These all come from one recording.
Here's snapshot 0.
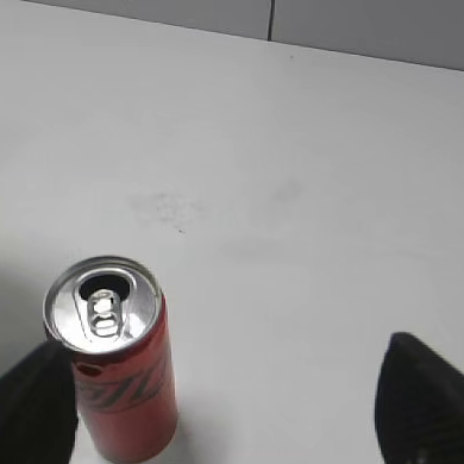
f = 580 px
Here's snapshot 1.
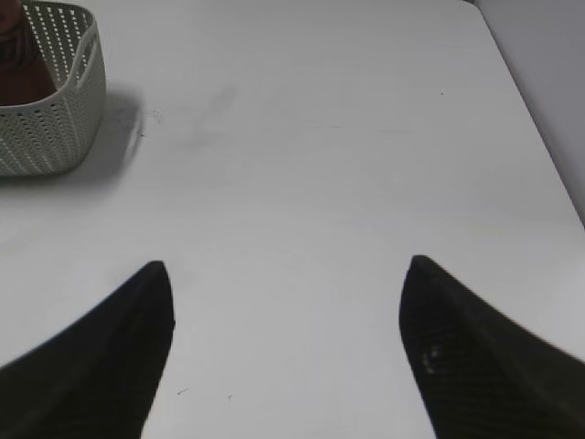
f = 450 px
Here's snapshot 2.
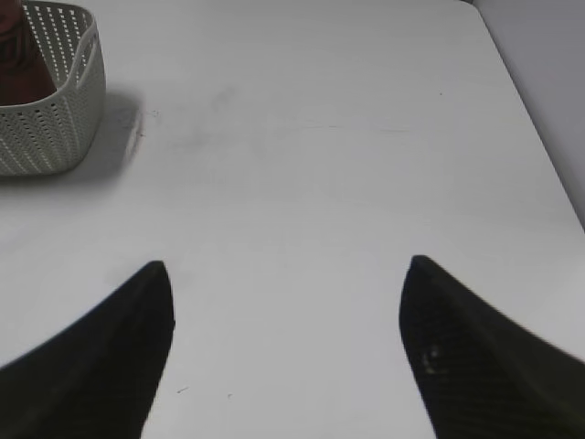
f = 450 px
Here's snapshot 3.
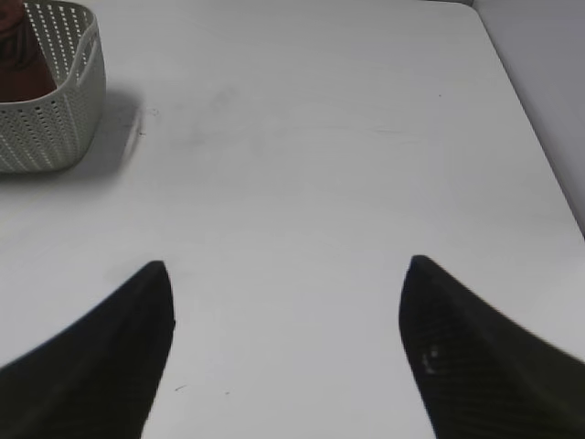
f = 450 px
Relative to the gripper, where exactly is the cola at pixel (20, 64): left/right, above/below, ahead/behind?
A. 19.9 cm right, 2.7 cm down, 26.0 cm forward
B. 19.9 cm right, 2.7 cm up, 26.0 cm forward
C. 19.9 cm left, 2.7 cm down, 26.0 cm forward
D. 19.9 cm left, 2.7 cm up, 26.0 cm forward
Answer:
D
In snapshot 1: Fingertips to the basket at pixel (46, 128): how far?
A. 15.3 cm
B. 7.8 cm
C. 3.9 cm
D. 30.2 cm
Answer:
D
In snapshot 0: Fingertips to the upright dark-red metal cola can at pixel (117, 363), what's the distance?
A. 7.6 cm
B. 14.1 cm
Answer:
B
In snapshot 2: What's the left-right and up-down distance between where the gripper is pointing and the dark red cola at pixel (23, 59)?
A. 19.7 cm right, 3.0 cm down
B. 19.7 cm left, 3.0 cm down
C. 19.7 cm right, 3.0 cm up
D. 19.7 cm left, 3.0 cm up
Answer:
D
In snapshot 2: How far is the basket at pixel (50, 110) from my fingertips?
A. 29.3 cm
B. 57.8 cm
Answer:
A
